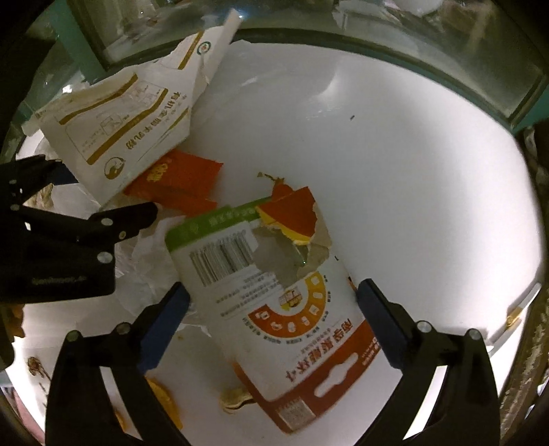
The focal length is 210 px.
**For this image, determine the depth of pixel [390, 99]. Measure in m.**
It's roughly 0.153 metres from the lens.

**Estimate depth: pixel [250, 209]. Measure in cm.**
That's 10.1 centimetres.

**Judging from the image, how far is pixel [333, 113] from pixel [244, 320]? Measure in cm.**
About 15.9 centimetres, straight-line.

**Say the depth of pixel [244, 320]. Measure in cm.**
That's 8.7 centimetres.

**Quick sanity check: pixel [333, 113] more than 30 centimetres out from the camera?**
no

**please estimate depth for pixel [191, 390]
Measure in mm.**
Around 91 millimetres.

